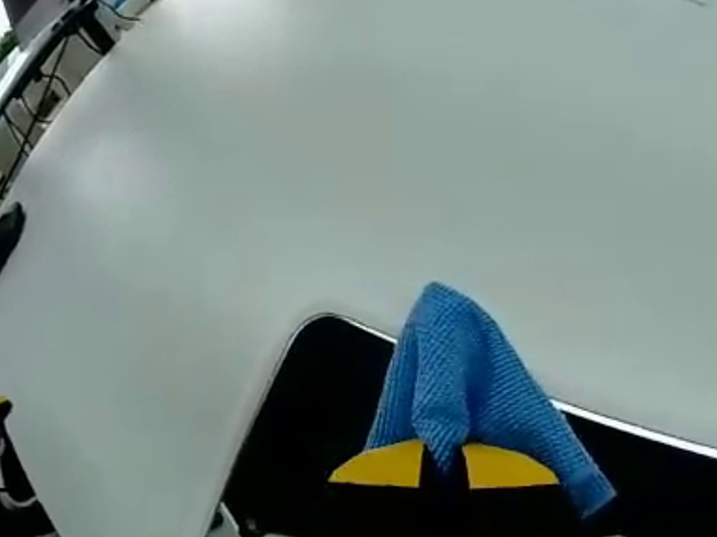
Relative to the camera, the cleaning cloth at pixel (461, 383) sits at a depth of 4.1 inches.
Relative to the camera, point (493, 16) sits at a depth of 8.7 inches.
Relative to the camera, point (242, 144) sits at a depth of 9.1 inches.
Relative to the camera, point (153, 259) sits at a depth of 8.5 inches.
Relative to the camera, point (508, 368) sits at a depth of 4.2 inches.
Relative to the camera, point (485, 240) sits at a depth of 6.1 inches.
